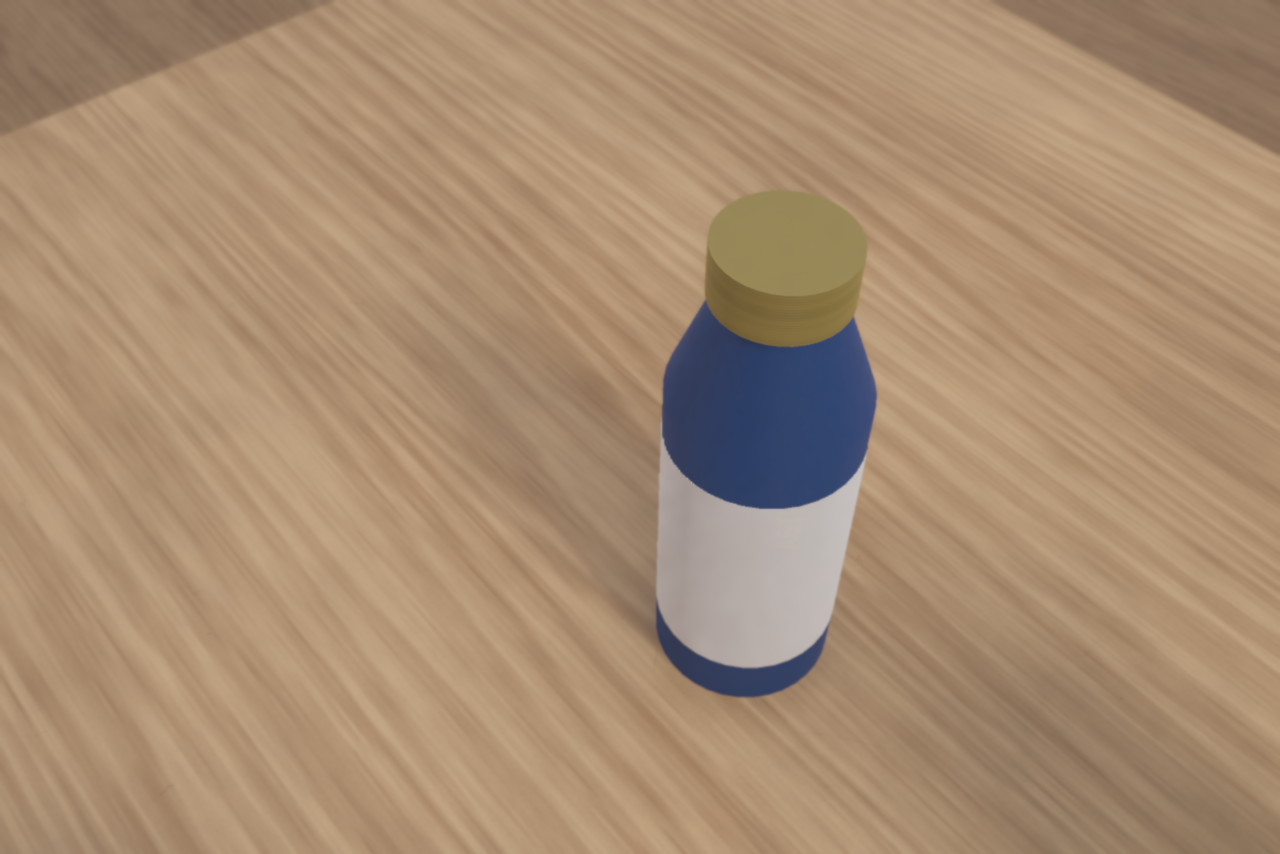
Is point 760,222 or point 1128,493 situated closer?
point 760,222

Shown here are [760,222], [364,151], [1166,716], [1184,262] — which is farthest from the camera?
[364,151]

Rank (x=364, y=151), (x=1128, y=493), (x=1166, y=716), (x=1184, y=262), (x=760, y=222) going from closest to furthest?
1. (x=760, y=222)
2. (x=1166, y=716)
3. (x=1128, y=493)
4. (x=1184, y=262)
5. (x=364, y=151)

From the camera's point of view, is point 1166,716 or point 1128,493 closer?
point 1166,716

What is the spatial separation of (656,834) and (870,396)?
0.384ft

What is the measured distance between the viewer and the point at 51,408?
1.282 ft

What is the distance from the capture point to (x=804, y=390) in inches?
9.89

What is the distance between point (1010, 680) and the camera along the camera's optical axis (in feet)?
1.090

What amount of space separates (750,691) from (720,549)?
0.195 ft

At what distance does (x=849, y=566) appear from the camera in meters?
0.355

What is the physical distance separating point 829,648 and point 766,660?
2.9cm

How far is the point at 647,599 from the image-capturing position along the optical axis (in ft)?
1.141

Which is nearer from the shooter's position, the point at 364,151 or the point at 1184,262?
the point at 1184,262

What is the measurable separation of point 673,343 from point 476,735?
0.145 metres

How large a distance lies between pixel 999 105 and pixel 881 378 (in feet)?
0.510

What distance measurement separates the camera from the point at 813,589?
299mm

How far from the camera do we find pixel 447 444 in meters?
0.383

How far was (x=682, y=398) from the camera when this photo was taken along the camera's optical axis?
26.4 cm

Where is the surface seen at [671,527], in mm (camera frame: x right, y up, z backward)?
(7, -23, -294)

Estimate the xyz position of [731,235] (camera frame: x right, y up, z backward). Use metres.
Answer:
(0.017, 0.036, -0.244)

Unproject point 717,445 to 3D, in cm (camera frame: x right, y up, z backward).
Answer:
(1.6, -0.4, -26.0)

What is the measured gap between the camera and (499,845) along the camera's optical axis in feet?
0.994

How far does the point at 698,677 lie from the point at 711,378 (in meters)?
0.102
